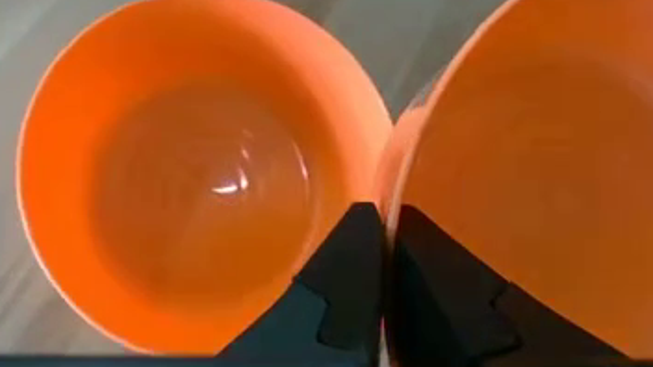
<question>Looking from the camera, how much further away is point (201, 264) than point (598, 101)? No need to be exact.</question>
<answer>Around 8 centimetres deeper.</answer>
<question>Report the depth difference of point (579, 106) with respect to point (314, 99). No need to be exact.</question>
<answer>Close to -8 centimetres.</answer>
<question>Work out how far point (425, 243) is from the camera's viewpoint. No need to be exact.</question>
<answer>Close to 9 centimetres.</answer>
